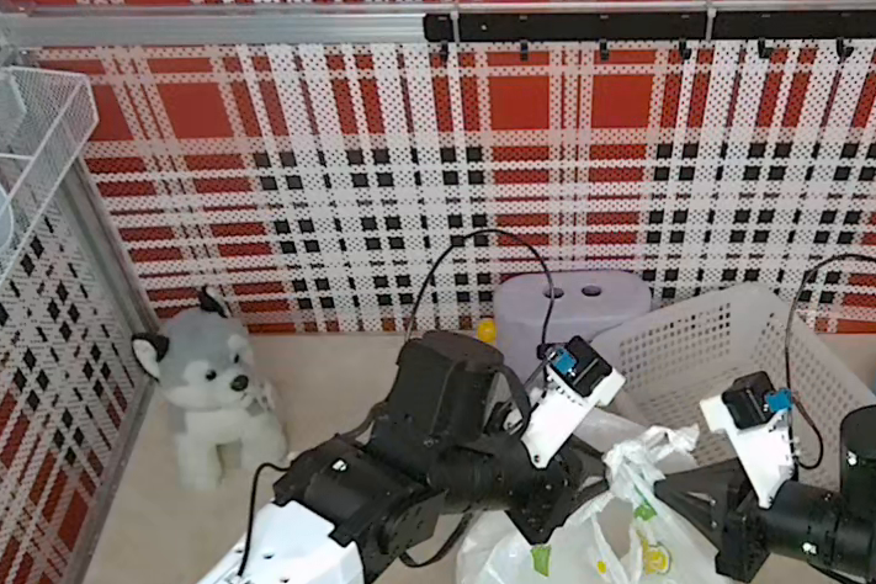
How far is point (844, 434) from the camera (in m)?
0.594
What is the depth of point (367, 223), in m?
1.146
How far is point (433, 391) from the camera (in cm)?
56.1
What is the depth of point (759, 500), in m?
0.656
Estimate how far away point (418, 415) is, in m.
0.572
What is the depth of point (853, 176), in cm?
109.9
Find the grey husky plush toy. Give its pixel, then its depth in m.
(227, 413), 1.014 m
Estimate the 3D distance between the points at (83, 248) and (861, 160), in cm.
94.9
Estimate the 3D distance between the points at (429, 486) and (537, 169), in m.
0.618
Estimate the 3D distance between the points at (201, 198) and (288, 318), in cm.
21.3
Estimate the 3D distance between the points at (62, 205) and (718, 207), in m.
0.789
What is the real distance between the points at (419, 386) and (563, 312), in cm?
59.3
